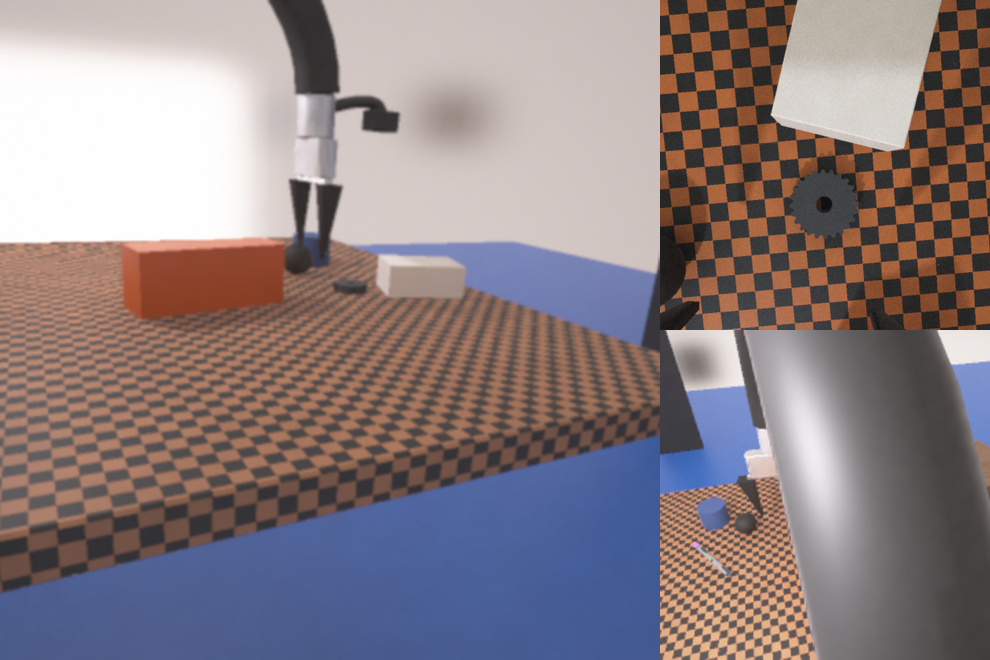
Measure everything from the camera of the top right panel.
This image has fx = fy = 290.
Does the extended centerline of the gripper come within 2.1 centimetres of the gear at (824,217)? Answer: No.
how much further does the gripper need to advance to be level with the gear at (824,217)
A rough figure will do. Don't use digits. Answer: Three centimetres.
